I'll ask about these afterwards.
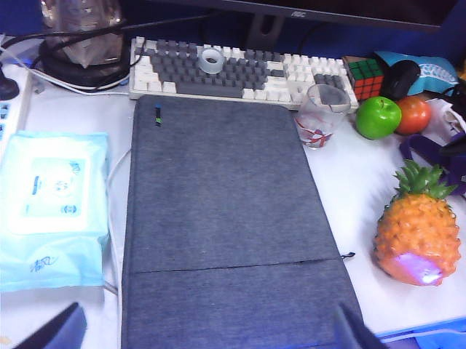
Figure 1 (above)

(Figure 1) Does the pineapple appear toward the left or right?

right

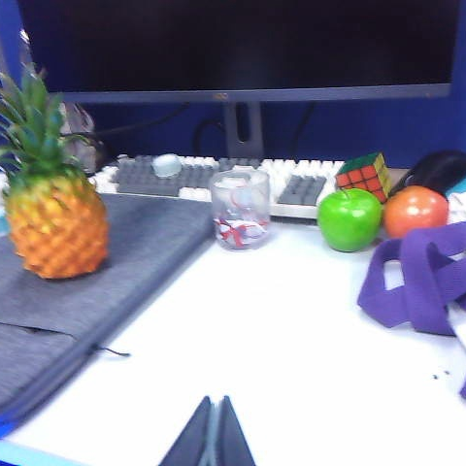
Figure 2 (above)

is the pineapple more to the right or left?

left

